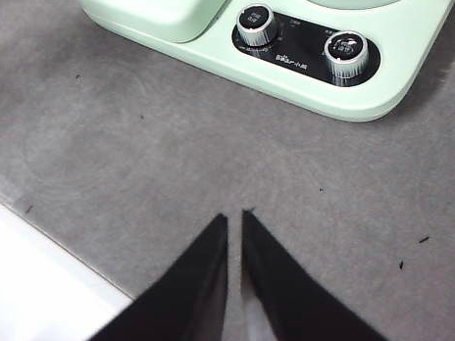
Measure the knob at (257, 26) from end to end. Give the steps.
Real size ≈ 3.8 cm
Endpoints: (248, 7), (266, 44)
Apparent size = sqrt((266 - 248)^2 + (44 - 7)^2) = 41 px
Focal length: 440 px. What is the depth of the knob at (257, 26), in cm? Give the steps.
Distance = focal length * real size / apparent size = 440 * 3.8 / 41 = 40.8 cm
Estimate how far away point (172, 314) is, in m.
0.07
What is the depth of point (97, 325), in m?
0.37
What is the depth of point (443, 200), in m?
0.34
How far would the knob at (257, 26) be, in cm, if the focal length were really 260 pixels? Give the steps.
Distance = focal length * real size / apparent size = 260 * 3.8 / 41 = 24.1 cm
